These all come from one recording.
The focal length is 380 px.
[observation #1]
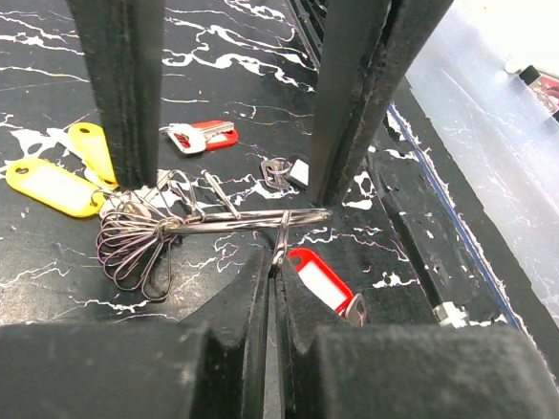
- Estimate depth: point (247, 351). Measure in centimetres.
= 6.0
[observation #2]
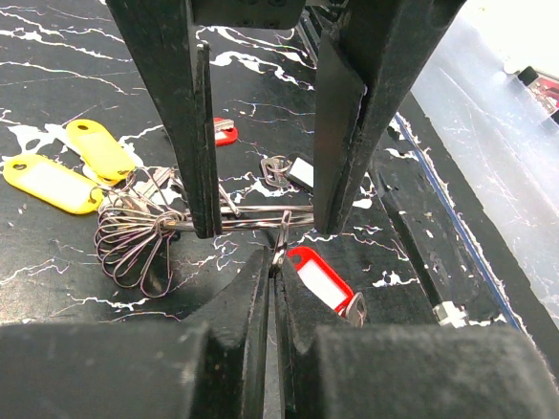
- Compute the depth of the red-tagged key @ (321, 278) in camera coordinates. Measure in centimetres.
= 21.4
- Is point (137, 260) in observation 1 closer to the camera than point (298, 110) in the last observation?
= yes
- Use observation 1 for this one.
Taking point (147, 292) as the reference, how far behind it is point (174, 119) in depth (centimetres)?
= 7.6
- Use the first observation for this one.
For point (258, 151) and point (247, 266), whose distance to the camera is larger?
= point (258, 151)
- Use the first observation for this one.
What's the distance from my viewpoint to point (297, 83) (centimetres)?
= 35.2
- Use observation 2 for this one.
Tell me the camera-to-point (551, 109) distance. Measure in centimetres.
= 69.4
